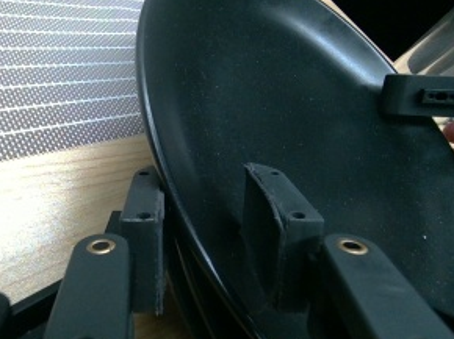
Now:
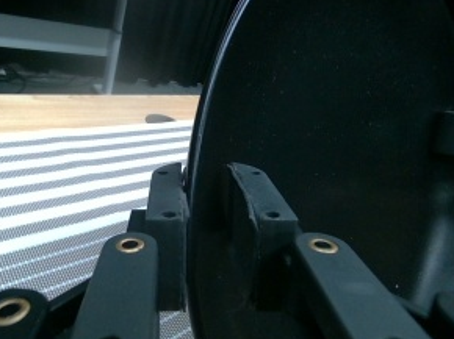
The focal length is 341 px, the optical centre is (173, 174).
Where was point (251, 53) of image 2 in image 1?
moved
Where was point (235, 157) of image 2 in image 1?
moved
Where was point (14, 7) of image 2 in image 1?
out of view
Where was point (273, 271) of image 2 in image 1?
on the gripper
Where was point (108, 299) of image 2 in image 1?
on the gripper
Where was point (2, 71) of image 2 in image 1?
out of view
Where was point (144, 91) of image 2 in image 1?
out of view
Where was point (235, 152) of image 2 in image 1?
moved
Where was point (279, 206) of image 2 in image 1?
on the gripper
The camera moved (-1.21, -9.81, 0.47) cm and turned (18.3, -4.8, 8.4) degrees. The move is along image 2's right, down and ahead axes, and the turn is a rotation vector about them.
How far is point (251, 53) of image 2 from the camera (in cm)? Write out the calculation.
In image 1: it moved, so can't triangulate
Depth by eye ≈ 12.1 cm
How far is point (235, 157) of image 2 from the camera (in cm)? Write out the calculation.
In image 1: it moved, so can't triangulate
Depth by eye ≈ 12.4 cm
